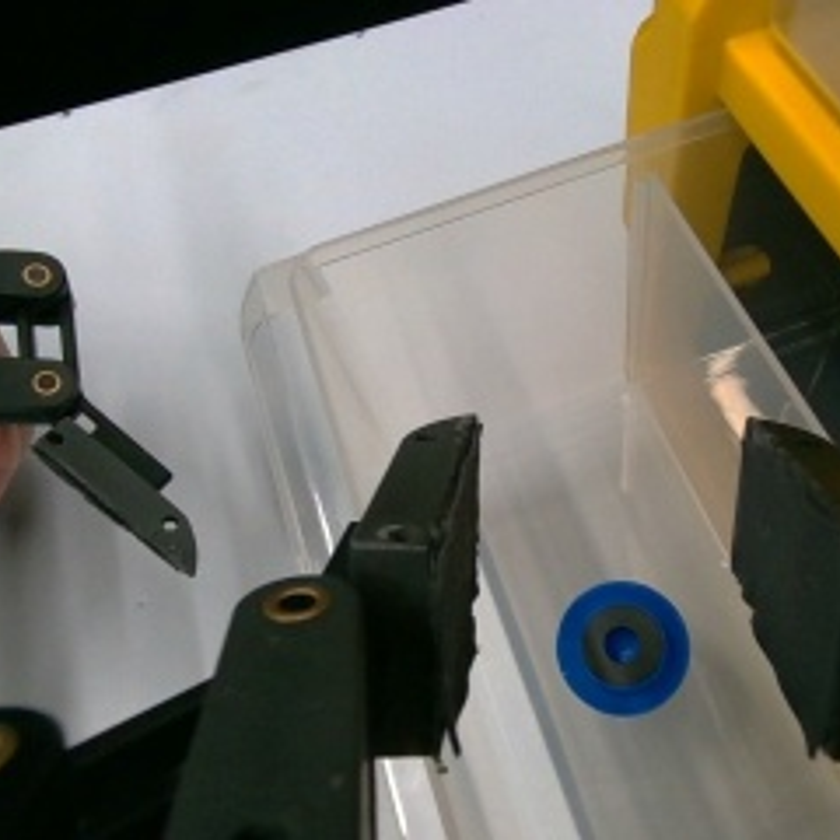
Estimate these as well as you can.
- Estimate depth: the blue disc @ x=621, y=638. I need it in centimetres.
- About 17.2 centimetres
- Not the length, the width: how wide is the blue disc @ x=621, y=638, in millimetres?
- About 29 millimetres
